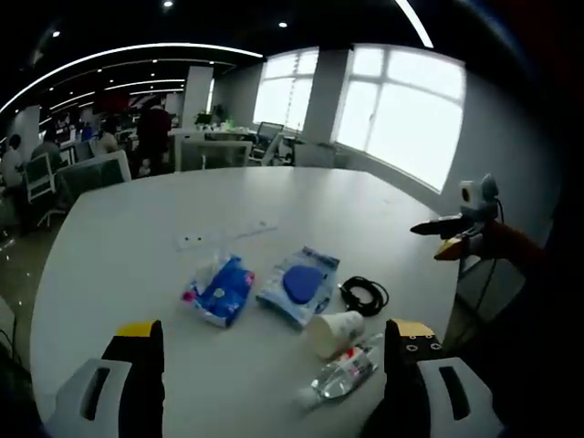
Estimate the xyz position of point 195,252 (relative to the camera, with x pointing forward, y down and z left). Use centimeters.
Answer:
(42.7, 4.8, 20.7)

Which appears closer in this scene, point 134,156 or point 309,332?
point 309,332

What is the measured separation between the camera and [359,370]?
206 mm

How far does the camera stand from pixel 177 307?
301mm

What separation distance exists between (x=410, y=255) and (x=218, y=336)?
23.64 inches

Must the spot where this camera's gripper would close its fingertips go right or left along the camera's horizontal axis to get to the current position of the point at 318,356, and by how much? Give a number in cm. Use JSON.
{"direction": "right", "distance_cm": 6.1}

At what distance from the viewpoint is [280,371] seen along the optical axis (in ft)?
0.79

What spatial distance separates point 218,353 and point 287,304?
0.491ft

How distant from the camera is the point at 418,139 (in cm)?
168.7

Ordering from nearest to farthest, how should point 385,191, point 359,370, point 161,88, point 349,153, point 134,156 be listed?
point 359,370
point 385,191
point 134,156
point 349,153
point 161,88

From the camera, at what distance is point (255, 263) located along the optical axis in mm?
431

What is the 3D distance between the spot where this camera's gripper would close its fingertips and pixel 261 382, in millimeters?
199

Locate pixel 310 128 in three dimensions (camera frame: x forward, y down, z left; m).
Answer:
(3.027, -1.819, -0.490)

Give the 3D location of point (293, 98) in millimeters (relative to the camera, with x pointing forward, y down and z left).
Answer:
(3233, -2703, -215)

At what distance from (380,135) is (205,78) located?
4721 mm

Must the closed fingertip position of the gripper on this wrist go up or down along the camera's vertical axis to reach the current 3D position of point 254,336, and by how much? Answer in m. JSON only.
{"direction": "down", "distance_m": 0.123}

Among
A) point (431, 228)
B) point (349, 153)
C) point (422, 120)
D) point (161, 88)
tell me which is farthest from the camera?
point (161, 88)

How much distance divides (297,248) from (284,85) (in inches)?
168.31

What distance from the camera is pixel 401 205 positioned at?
0.92 m

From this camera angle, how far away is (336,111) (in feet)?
8.23

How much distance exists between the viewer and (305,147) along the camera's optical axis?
1.47 meters

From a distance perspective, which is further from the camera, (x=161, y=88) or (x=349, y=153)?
(x=161, y=88)

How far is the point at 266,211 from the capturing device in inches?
24.86

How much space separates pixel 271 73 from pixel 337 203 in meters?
4.67

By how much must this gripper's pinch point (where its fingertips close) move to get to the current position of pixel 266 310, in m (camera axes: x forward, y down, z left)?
(0.209, 0.093, 0.026)

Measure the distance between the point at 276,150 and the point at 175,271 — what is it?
1970mm

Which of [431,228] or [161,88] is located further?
[161,88]
